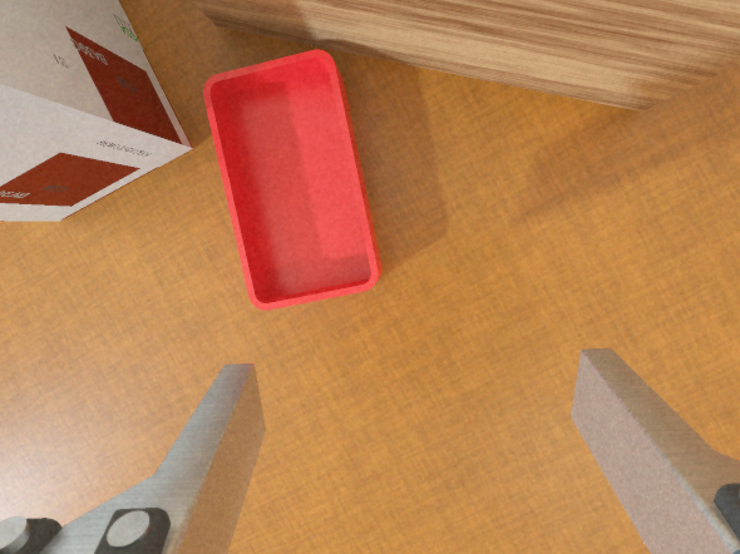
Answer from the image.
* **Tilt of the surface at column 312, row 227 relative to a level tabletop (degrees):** 0 degrees
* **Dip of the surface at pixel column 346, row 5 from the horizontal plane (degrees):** 90 degrees
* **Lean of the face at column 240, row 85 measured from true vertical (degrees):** 1 degree
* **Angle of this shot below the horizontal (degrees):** 81 degrees
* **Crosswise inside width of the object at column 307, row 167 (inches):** 1.3 in
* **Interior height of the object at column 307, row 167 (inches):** 0.5 in
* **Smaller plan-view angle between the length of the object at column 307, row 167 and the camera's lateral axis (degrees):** 78 degrees
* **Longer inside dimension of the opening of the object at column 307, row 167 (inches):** 2.5 in
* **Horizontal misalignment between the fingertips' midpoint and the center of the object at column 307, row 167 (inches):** 2.3 in
